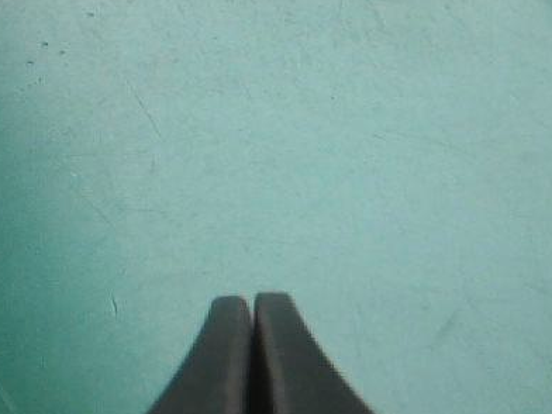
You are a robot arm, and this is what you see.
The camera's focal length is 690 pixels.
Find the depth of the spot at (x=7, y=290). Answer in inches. 11.5 inches.
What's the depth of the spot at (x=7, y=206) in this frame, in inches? 12.1 inches.
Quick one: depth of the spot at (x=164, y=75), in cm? 34.5 centimeters.
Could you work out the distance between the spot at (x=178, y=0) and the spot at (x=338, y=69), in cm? 9.4 centimeters.
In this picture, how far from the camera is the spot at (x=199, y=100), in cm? 34.1 centimeters.
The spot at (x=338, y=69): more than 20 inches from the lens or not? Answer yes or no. No.
